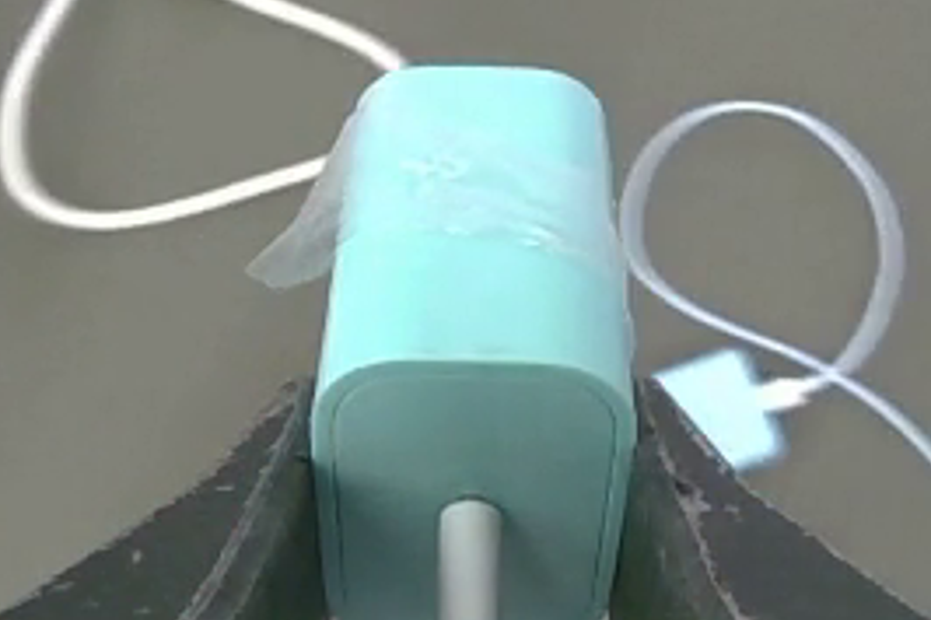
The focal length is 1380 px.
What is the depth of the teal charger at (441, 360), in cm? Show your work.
Actual size ≈ 2.8 cm
Edges: (320, 377), (632, 335)
Size in the image = √((632 - 320)² + (377 - 335)²) = 315 px
Depth = focal length · actual size / size in the image = 1380 · 2.8 / 315 = 12.3 cm
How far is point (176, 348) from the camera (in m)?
0.521
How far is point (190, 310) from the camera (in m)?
0.527
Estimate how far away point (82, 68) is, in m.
0.564
